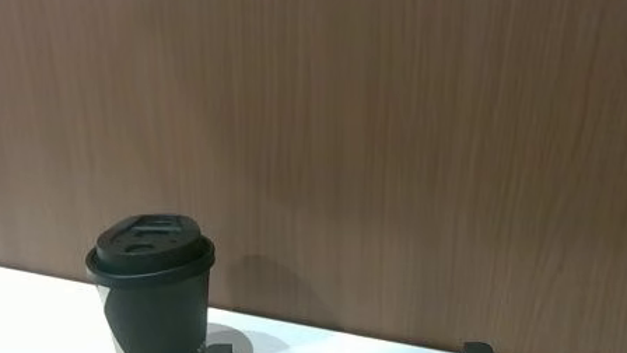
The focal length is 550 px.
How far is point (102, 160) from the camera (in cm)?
49.5
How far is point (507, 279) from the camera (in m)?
0.411
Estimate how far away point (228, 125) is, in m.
0.441
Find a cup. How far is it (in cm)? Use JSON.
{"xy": [150, 264], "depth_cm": 35.5}
